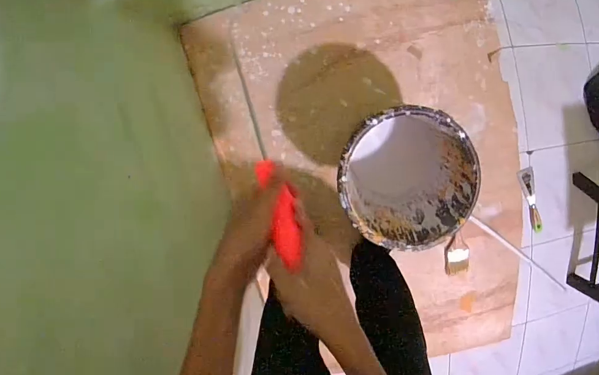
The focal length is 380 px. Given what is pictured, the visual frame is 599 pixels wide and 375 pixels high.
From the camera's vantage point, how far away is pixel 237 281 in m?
0.365

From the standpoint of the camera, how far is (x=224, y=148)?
1035mm

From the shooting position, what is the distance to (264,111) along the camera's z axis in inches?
39.92

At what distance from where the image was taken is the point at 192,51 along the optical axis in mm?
969

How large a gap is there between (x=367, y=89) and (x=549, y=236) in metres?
0.749

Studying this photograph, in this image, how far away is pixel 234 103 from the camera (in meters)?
1.020

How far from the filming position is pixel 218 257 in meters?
0.367

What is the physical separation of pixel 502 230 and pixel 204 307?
99.8 cm

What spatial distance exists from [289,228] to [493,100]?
0.835 meters

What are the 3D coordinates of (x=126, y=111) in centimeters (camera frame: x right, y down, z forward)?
(-31.7, -15.0, 64.7)

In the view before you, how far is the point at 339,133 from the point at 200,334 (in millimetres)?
760

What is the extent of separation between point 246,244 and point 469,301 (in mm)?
1010

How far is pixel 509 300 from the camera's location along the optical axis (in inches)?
43.23

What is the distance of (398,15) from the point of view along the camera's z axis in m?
0.909

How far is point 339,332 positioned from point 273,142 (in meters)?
0.779

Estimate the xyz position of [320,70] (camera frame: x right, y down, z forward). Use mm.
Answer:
(60, -306, 960)

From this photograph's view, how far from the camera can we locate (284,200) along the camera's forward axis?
0.404 m

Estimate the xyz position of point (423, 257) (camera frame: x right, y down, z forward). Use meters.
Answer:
(0.375, 0.199, 1.079)
